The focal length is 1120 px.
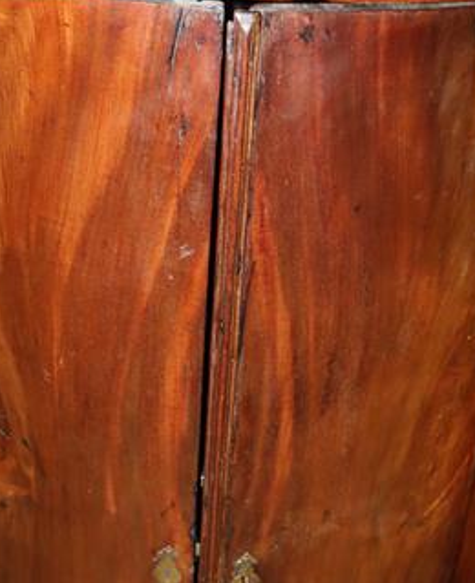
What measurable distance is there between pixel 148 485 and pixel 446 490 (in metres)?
0.33

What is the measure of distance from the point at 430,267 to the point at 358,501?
0.91ft

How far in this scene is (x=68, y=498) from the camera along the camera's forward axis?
1147 millimetres

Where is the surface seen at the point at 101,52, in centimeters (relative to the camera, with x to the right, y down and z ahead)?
(-11, -19, 88)

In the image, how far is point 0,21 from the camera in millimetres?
907

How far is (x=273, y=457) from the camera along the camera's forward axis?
1.08m

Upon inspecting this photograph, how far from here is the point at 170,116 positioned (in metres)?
0.90

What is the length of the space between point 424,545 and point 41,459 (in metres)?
0.43

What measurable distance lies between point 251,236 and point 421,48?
204mm

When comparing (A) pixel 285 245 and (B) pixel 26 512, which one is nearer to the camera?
(A) pixel 285 245

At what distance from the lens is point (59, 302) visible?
1025 mm

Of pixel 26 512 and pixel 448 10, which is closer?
pixel 448 10

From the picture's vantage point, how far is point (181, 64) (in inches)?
34.4

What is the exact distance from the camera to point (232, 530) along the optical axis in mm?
1120

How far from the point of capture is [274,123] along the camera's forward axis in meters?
0.90

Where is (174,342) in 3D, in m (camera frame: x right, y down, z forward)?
(-0.06, 0.05, 1.01)

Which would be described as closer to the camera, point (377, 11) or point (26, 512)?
point (377, 11)

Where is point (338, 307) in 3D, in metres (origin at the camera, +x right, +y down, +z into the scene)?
(0.09, 0.01, 1.00)

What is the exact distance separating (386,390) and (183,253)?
26cm

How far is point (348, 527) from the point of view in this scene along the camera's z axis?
116cm

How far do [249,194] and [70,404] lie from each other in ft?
0.98
